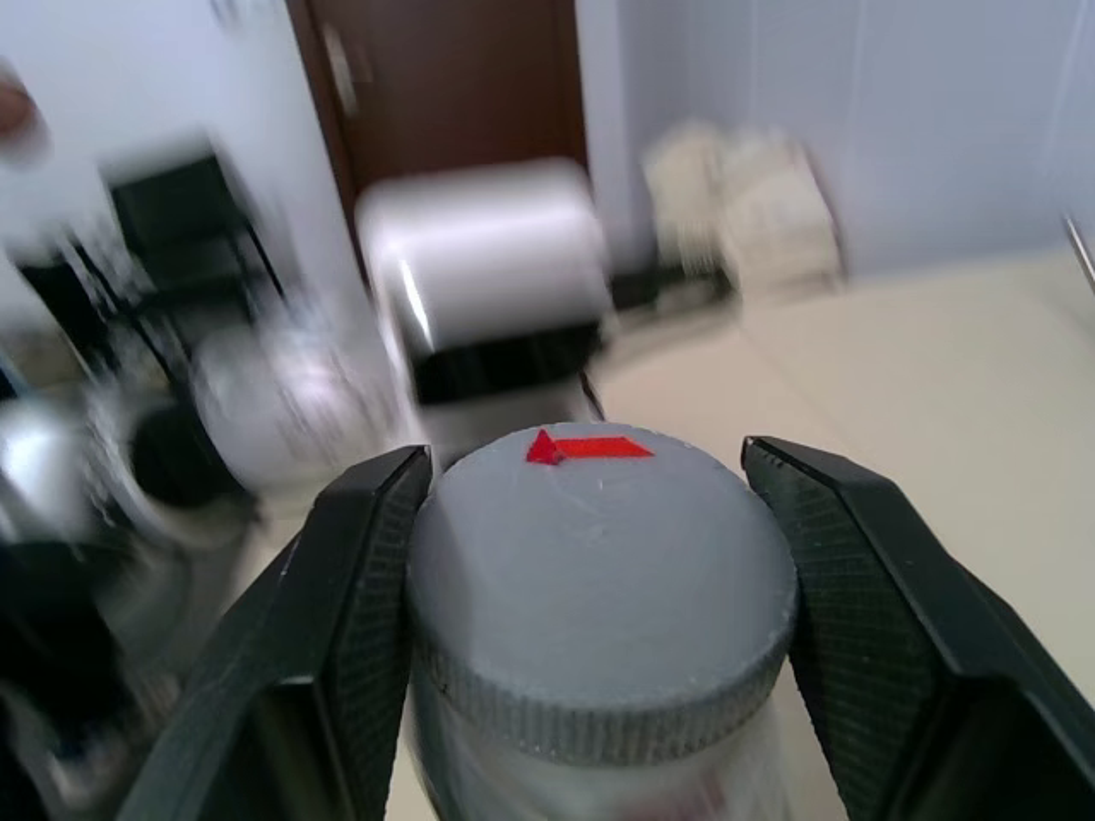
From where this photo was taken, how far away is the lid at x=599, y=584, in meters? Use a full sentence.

Seen from the camera, the lid at x=599, y=584 lies at a depth of 0.075 m.

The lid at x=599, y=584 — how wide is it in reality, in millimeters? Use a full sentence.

To fit around the lid at x=599, y=584, the fingers should spread 44 mm.

